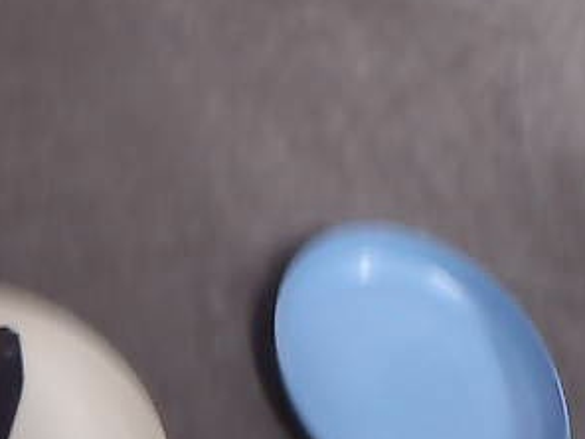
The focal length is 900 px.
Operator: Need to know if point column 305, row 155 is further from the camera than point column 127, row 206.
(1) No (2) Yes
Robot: (2) Yes
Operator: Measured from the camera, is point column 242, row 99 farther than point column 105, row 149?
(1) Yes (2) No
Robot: (1) Yes
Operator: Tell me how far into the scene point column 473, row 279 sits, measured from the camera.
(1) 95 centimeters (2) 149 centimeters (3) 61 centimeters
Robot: (3) 61 centimeters
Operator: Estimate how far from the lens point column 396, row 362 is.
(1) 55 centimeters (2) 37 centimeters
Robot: (1) 55 centimeters
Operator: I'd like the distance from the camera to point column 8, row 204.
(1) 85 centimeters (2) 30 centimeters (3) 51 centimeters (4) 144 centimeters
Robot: (3) 51 centimeters
